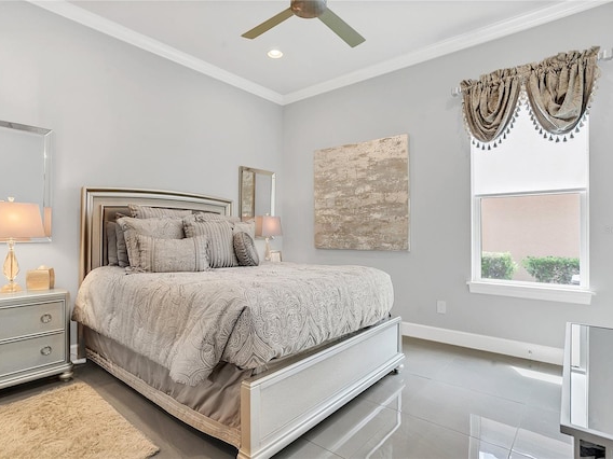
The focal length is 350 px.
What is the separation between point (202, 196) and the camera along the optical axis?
155 inches

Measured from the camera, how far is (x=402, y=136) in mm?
3927

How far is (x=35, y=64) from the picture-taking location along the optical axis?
9.10ft

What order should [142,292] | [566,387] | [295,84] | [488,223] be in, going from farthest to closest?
[295,84], [488,223], [142,292], [566,387]

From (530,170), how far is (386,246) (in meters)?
1.56

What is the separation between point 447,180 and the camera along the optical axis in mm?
3654

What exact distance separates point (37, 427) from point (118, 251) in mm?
1343

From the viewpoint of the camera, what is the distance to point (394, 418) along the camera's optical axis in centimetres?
213

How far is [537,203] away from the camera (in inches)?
127

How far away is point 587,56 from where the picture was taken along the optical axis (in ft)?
9.37

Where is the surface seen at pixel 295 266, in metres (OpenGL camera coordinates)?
(-0.10, -0.33, -3.09)

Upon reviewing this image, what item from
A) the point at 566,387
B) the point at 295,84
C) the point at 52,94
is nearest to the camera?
the point at 566,387

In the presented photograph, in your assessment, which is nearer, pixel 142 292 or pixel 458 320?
pixel 142 292

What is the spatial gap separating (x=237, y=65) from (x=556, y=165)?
3445 millimetres

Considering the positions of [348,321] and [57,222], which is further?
[57,222]

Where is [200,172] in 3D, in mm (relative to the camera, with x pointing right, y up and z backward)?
(-1248, 664, -4032)

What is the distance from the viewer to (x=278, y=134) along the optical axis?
201 inches

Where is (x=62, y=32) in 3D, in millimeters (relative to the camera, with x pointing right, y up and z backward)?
(-2107, 1696, -2933)

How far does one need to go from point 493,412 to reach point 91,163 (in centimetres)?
371

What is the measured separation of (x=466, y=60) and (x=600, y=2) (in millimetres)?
1027

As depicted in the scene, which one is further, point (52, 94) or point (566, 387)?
point (52, 94)

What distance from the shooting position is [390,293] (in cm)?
278

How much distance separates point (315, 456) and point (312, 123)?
13.2ft
